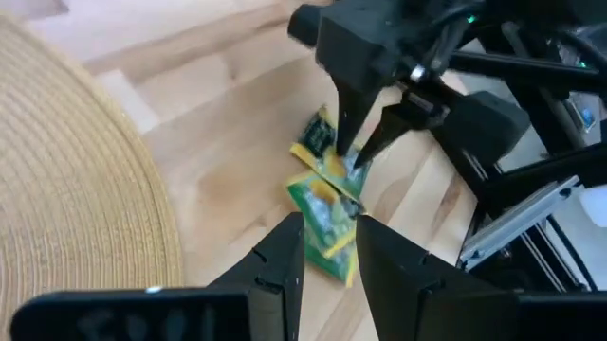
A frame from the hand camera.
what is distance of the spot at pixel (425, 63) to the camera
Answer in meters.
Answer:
I'd estimate 0.203 meters.
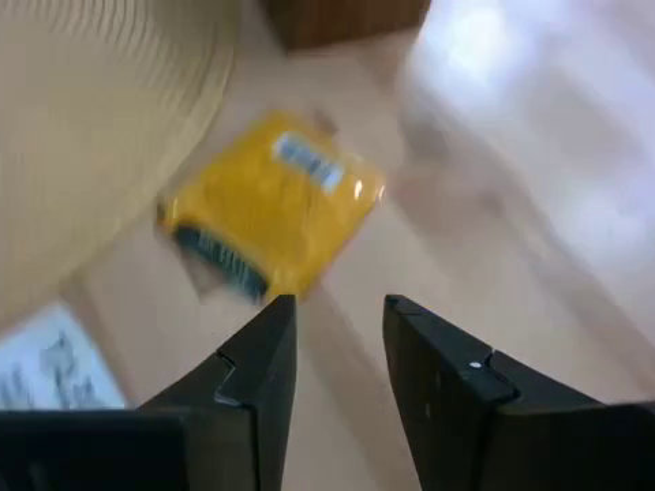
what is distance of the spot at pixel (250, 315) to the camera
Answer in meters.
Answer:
I'd estimate 0.157 meters.
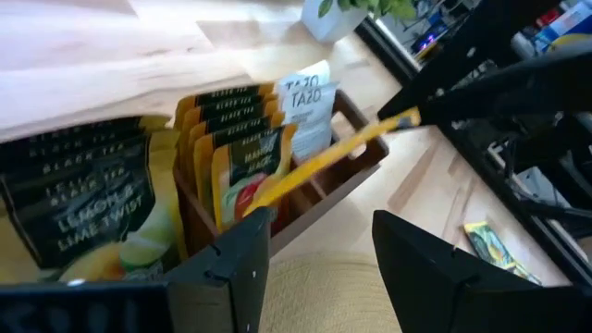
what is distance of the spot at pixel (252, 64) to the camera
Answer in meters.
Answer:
I'd estimate 0.312 meters.
